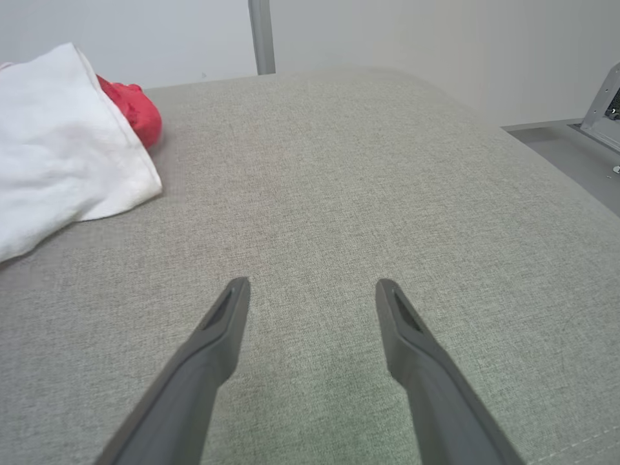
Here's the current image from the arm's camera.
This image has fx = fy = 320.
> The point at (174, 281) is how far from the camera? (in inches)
7.2 in
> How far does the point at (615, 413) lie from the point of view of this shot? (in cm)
14.6 cm
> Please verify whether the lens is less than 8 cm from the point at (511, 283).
No
